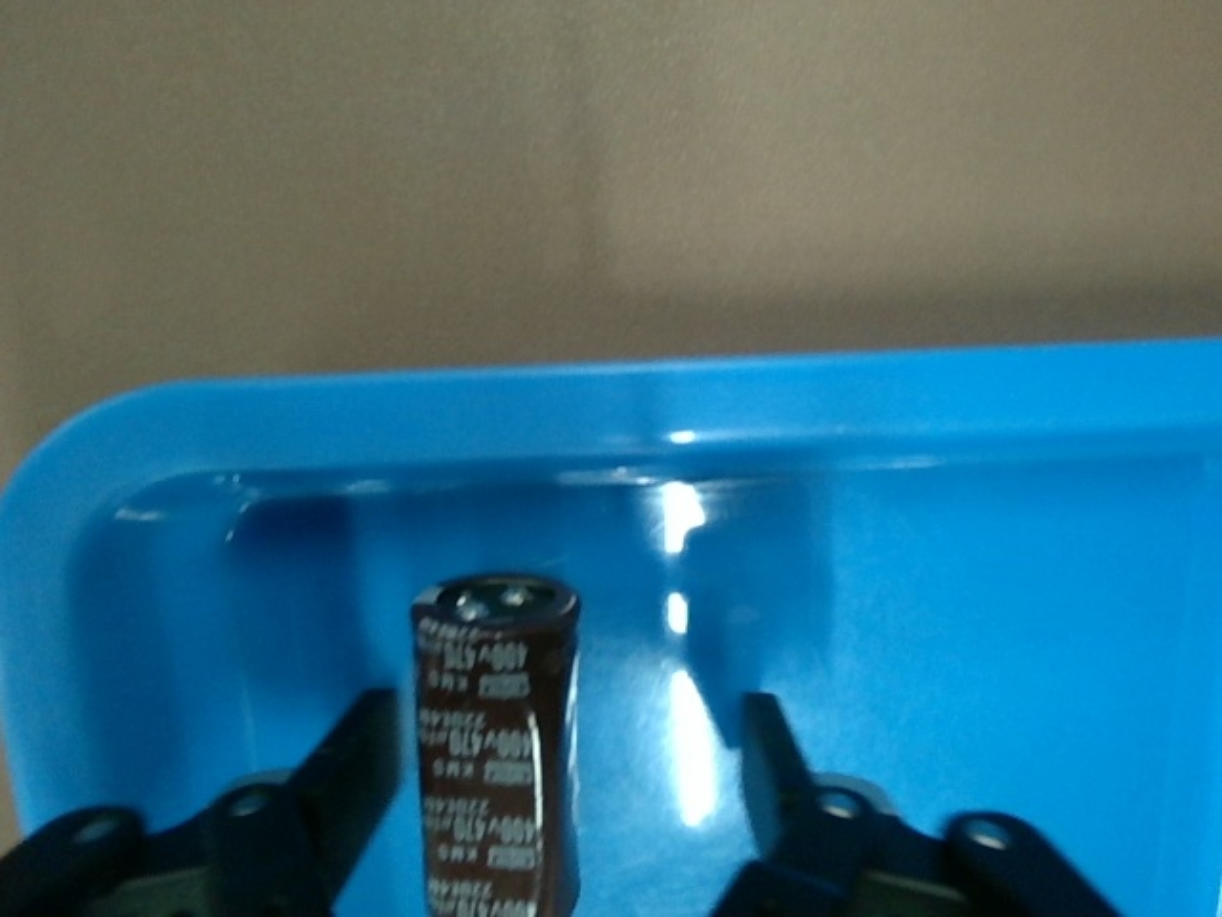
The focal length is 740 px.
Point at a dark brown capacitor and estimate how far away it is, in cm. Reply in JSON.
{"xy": [499, 755], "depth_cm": 12.2}
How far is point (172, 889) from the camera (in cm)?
10.2
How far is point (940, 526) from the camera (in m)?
0.150
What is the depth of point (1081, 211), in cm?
14.2
